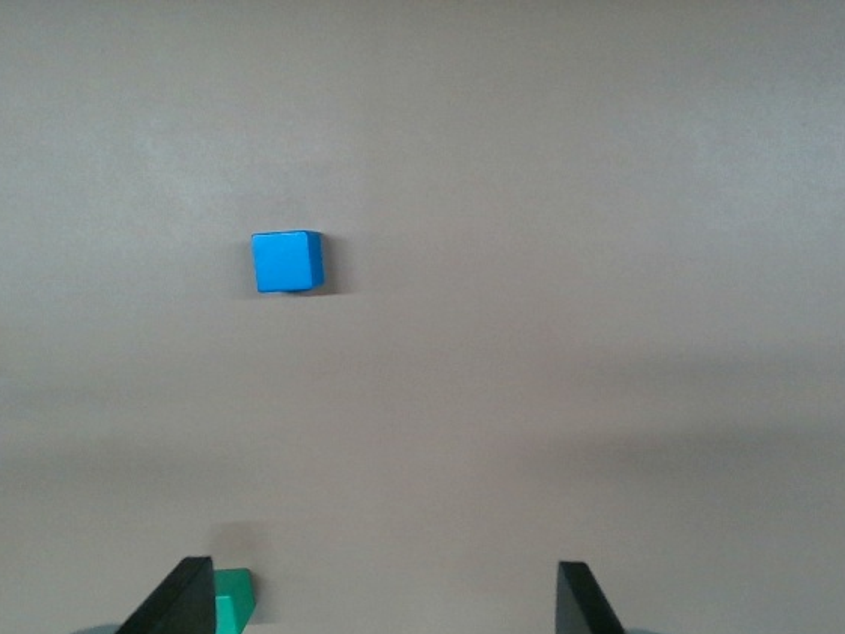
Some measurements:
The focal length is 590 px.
Side to side, the width of the blue cube near x=286, y=261 is about 6.1 centimetres.
Between the blue cube near x=286, y=261 and the green cube near x=234, y=603, the nearer to the camera turns out to be the blue cube.
